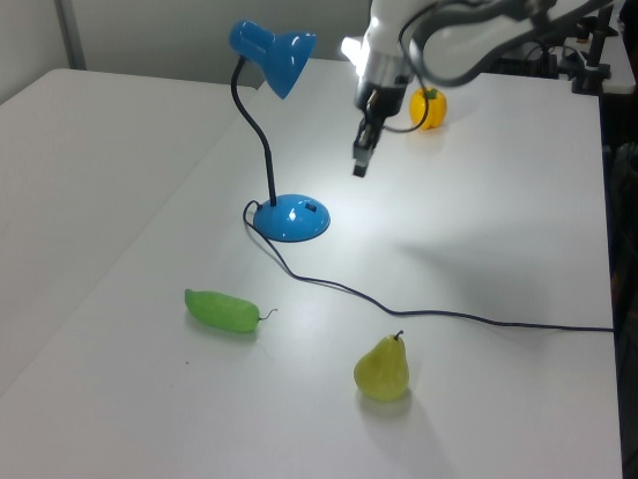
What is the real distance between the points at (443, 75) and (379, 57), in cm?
13.2
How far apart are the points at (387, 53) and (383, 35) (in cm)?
2.7
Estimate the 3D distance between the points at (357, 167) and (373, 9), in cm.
26.0
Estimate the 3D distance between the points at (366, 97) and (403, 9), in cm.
14.4
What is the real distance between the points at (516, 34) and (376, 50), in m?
0.209
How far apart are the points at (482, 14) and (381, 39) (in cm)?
16.8
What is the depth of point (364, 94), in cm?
105.4
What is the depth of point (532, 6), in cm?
84.0
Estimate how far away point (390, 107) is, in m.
1.056
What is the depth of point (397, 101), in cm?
105.5
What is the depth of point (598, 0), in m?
0.825
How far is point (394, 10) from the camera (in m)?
0.959
